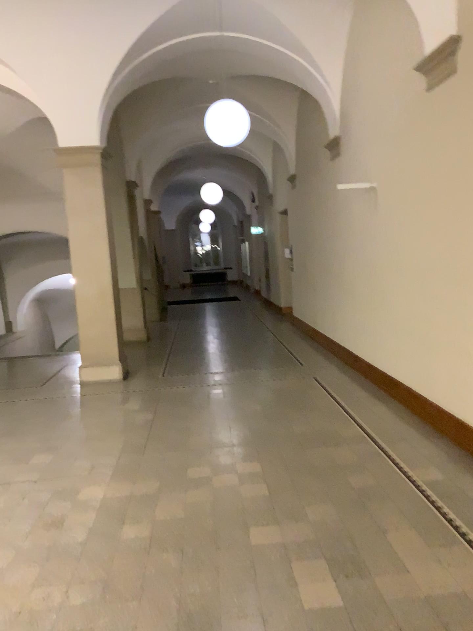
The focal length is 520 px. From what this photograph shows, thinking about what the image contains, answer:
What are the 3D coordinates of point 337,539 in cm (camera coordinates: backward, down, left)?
(-306, 135, -60)

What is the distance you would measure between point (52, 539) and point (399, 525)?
84.1 inches

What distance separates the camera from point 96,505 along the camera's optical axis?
365 centimetres

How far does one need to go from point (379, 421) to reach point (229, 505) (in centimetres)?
197

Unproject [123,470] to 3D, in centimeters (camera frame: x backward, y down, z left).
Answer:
(-420, 130, 90)

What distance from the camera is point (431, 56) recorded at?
13.5ft

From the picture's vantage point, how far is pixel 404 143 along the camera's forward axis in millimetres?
4836

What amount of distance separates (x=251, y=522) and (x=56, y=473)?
1792mm

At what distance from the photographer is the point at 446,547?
116 inches

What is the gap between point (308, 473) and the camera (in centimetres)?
396

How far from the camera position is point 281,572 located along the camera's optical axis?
9.17 feet

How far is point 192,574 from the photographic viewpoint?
2816 millimetres

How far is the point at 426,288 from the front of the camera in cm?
472

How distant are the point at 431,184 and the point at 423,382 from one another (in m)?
1.80

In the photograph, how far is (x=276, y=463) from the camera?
4.18 meters

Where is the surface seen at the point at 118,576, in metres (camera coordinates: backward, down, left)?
(-2.83, 1.45, 0.64)
